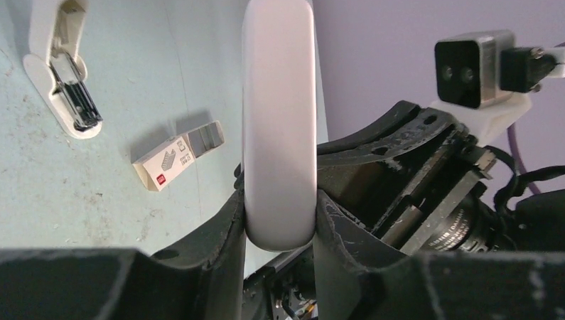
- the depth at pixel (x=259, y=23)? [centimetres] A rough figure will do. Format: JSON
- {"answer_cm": 12}
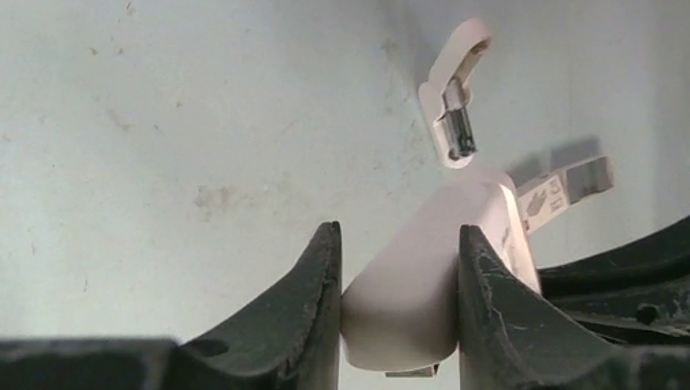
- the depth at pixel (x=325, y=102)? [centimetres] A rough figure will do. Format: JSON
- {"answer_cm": 37}
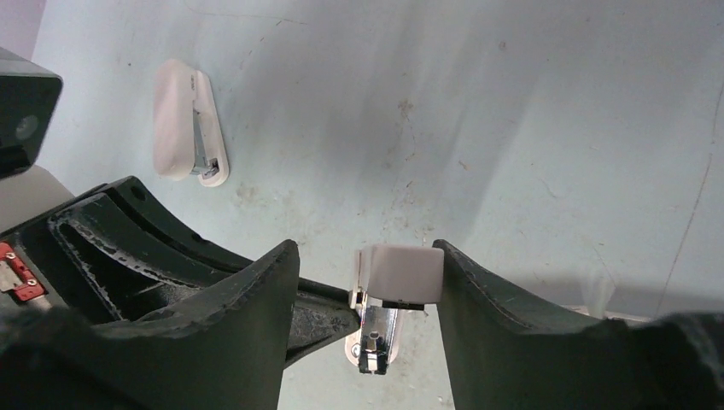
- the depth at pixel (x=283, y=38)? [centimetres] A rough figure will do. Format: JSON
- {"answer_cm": 30}
